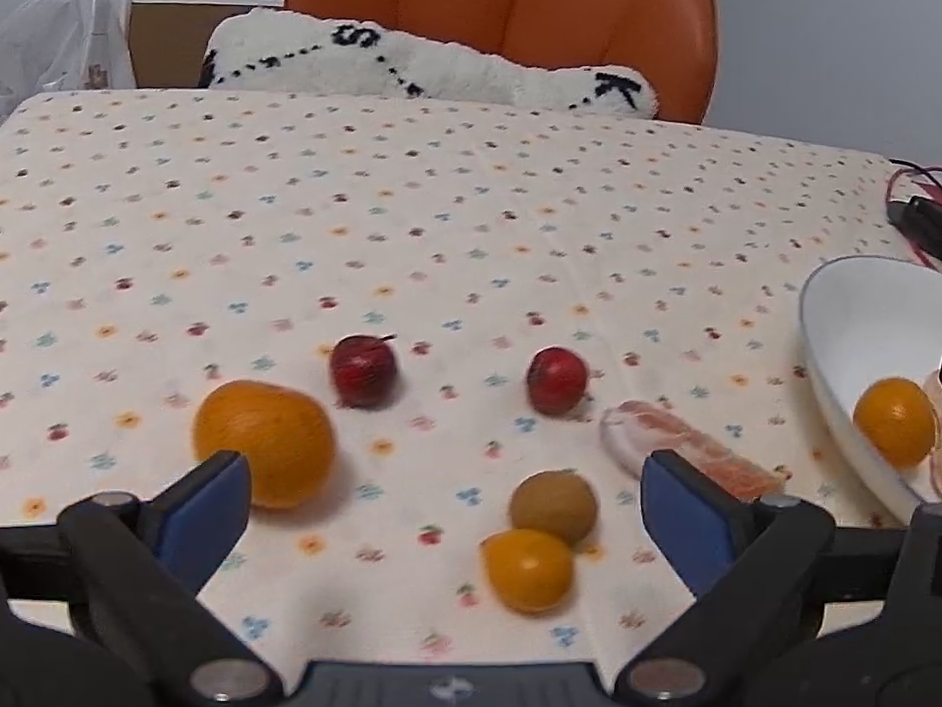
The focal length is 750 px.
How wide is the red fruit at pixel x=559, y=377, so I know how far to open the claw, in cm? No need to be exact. 2
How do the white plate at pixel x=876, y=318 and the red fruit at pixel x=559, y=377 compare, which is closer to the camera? red fruit
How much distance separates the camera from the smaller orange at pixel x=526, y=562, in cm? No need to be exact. 20
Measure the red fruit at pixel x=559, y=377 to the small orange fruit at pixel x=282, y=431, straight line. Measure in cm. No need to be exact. 11
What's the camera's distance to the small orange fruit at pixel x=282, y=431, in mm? 208
